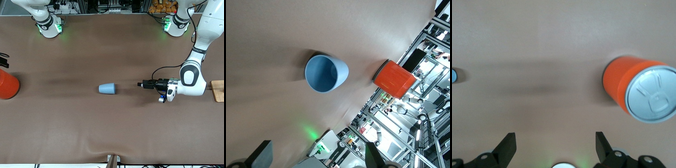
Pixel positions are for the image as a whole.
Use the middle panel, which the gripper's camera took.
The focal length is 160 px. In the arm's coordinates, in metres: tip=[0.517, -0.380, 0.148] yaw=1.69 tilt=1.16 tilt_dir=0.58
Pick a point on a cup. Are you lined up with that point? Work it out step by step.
Cup: pixel (326, 73)
Where the gripper would land if lowered straight down: (240, 68)
Gap right in the picture ≈ 0.152 m
Gap up in the picture ≈ -0.152 m
Picture right, in the arm's axes = (cos(yaw), sin(yaw)) = (cos(1.69), sin(1.69)) = (-0.119, 0.993)
Picture up, in the arm's axes = (-sin(yaw), cos(yaw)) = (-0.993, -0.119)
Move = gap right × picture right + gap up × picture up = 0.152 × (-0.119, 0.993) + (-0.152) × (-0.993, -0.119) = (0.133, 0.169) m
New position = tip + move = (0.517, -0.380) + (0.133, 0.169) = (0.650, -0.211) m
Distance to move = √(0.133² + 0.169²) = 0.215 m
Lined up (within 0.02 m)? 0.215 ≥ 0.02, so no
